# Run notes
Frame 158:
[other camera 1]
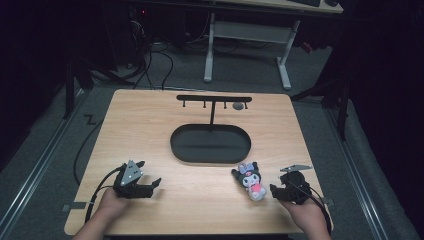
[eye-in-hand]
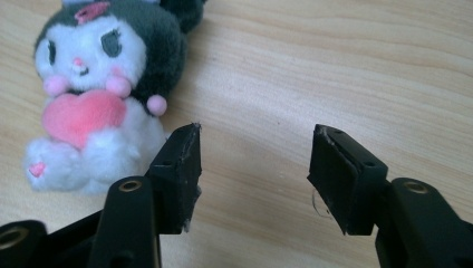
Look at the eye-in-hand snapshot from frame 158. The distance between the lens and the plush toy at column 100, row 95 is 10 cm.
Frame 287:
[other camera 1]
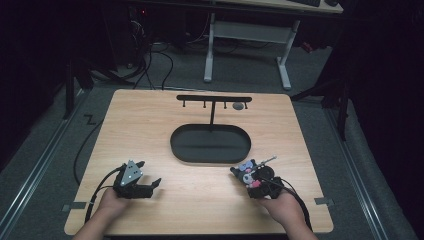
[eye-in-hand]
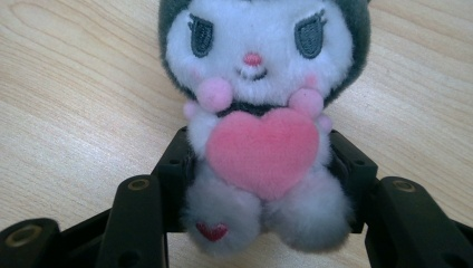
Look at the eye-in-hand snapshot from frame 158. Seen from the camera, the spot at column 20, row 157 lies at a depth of 14 cm.
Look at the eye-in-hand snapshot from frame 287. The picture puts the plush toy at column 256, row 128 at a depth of 6 cm.
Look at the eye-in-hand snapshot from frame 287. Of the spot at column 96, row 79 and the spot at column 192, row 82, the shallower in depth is the spot at column 192, row 82.
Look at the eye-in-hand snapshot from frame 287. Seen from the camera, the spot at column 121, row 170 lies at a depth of 13 cm.
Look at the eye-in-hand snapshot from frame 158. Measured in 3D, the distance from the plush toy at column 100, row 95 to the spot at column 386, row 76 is 17 cm.
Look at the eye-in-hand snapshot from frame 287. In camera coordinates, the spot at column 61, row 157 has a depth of 13 cm.
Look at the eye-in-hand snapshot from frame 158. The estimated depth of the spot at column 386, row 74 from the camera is 16 cm.
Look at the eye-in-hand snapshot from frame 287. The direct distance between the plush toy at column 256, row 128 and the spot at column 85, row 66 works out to 12 cm.
